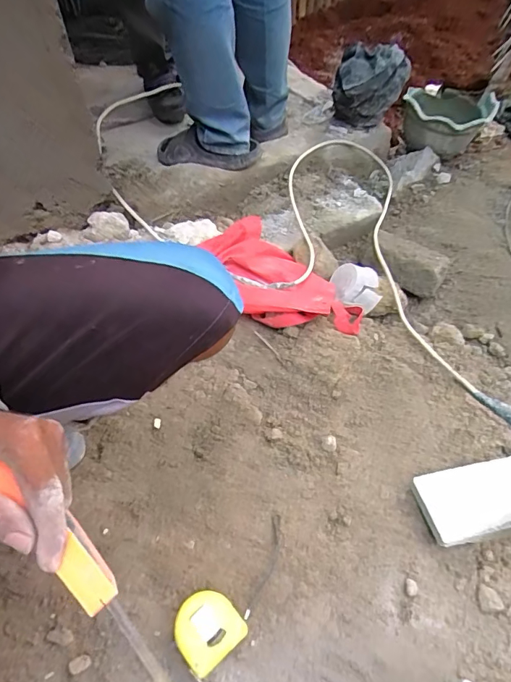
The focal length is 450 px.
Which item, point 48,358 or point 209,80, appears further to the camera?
point 209,80

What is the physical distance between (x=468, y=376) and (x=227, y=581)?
0.573m

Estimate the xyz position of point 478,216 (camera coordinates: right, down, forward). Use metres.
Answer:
(0.569, -0.318, 1.145)

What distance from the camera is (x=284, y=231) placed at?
109.7cm

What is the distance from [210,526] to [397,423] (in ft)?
1.217

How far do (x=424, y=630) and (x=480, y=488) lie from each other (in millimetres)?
209

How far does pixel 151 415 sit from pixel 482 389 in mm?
603

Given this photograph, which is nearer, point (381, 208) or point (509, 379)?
point (509, 379)

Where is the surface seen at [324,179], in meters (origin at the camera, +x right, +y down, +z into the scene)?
(0.183, -0.426, 1.183)

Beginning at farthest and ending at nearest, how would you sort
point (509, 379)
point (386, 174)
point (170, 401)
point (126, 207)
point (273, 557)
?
point (386, 174)
point (126, 207)
point (509, 379)
point (170, 401)
point (273, 557)

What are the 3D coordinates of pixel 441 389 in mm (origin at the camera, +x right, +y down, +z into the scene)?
(345, 89, 829)

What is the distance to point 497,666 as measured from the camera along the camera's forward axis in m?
0.536

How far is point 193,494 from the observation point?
0.657 metres

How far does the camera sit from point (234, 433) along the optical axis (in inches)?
29.17

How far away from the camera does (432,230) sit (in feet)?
3.753

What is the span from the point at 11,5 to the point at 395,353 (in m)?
0.854

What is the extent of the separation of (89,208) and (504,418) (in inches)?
35.96

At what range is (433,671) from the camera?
52.6 cm

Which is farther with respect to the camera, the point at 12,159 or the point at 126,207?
the point at 126,207

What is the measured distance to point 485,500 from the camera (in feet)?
2.075

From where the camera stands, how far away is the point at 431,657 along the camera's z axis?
535 millimetres

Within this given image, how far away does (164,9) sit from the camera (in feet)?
2.816

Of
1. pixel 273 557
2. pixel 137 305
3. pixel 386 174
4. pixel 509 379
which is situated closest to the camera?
pixel 137 305
